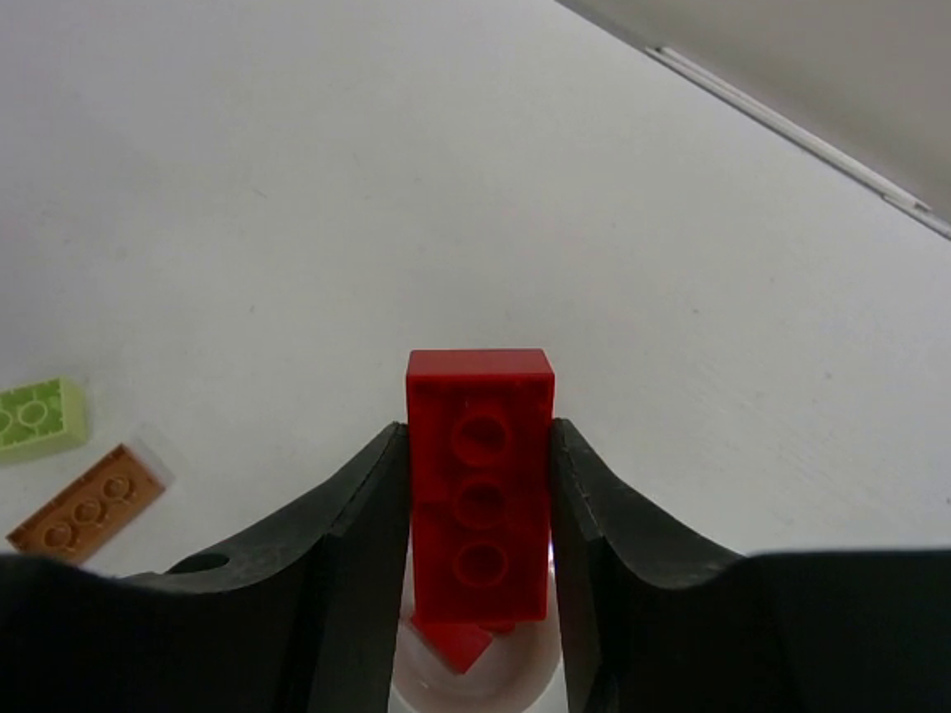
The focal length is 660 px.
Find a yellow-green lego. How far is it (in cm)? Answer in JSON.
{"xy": [33, 421], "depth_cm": 32.5}
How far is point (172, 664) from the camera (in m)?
0.048
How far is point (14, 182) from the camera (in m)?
0.397
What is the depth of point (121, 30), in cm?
45.5
